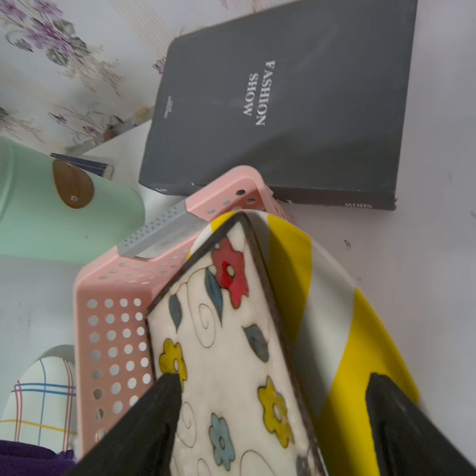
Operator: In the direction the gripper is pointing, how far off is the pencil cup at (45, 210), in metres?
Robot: Around 0.176m
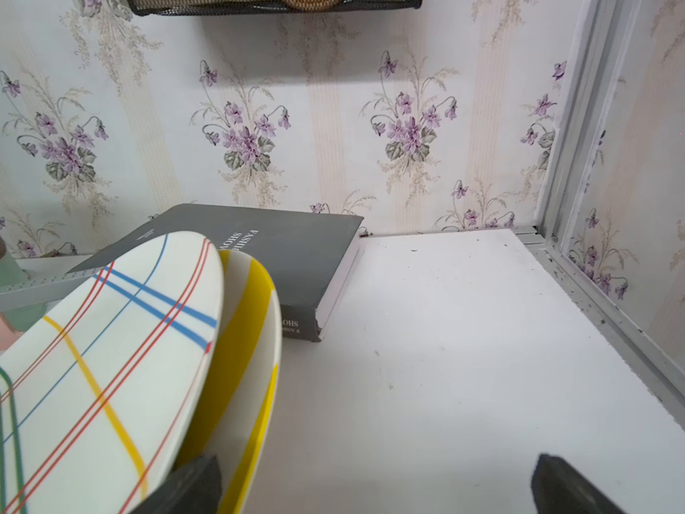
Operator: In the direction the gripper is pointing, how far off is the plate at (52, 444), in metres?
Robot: Around 0.035m
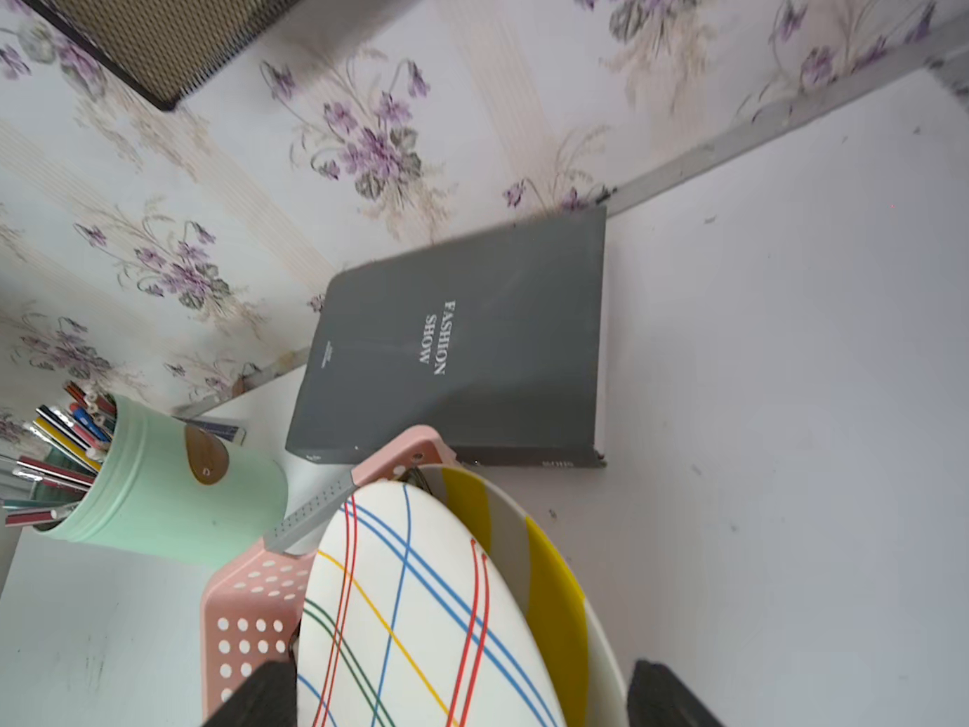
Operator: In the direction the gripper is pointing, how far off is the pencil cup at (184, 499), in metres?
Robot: Around 0.241m
